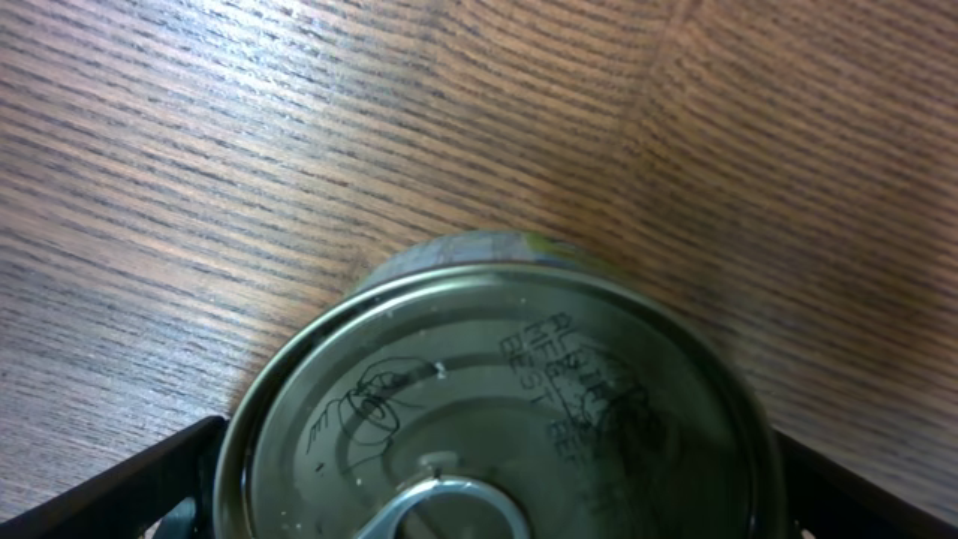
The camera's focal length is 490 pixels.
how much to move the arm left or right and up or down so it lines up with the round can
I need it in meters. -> 0.003 m right, then 0.029 m up
